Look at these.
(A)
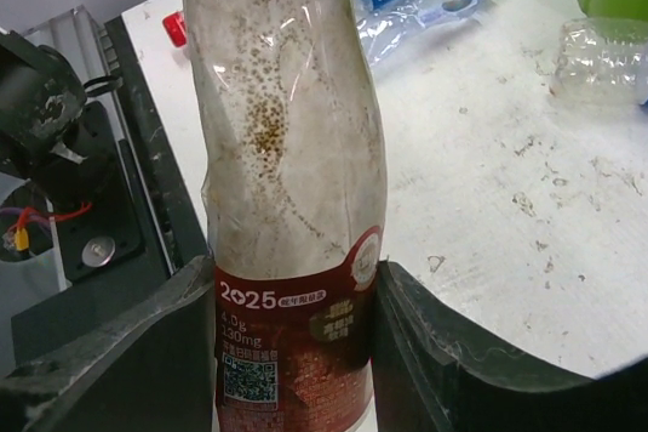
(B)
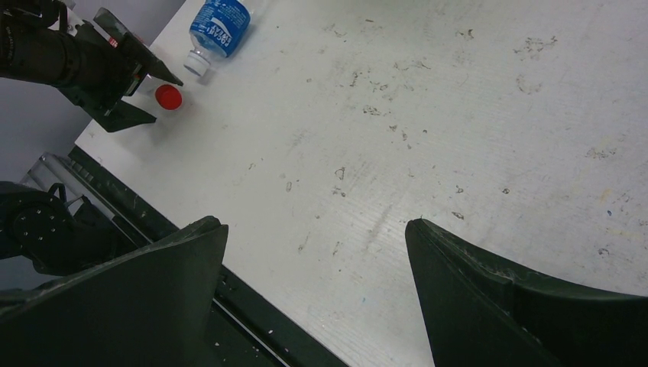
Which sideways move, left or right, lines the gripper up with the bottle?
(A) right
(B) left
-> B
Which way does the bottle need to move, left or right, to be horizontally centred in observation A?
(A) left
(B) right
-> A
